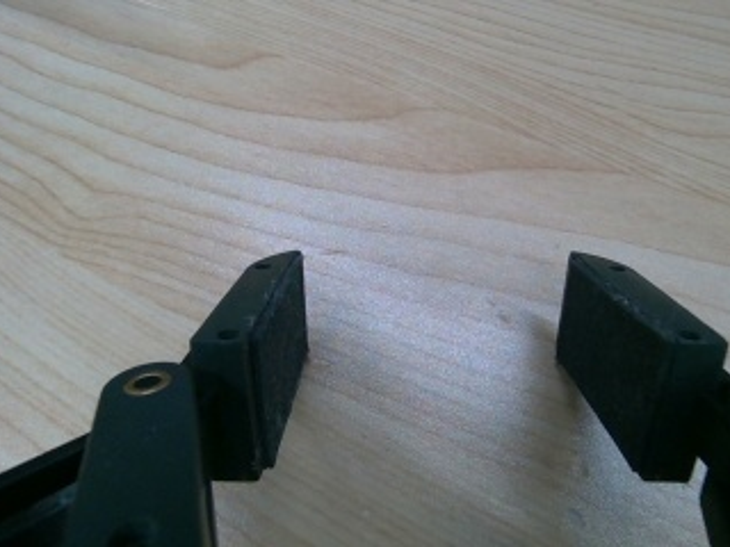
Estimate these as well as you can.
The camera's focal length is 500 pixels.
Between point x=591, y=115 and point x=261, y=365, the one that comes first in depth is point x=261, y=365.
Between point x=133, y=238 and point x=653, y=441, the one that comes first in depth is point x=653, y=441.
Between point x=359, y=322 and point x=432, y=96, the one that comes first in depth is point x=359, y=322.
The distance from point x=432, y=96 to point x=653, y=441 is eleven centimetres.
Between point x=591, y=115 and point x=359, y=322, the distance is nine centimetres.
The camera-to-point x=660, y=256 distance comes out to twelve centimetres.
